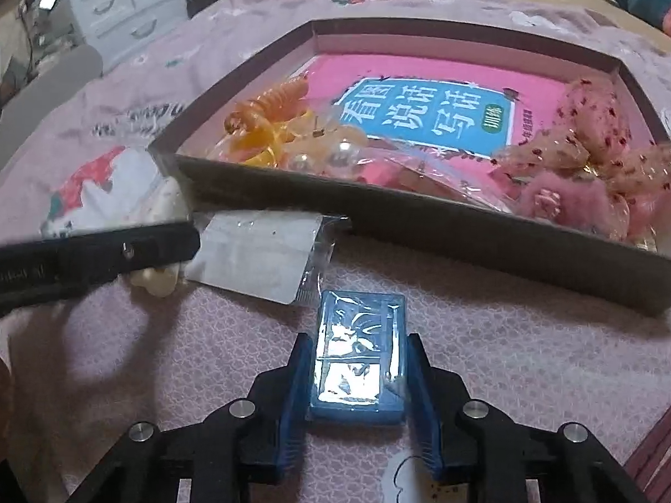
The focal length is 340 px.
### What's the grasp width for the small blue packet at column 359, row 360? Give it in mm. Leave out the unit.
27

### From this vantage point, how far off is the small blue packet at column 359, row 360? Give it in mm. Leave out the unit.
98

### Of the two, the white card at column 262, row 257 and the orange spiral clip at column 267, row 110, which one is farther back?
orange spiral clip

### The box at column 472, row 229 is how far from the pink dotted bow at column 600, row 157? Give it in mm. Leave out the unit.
96

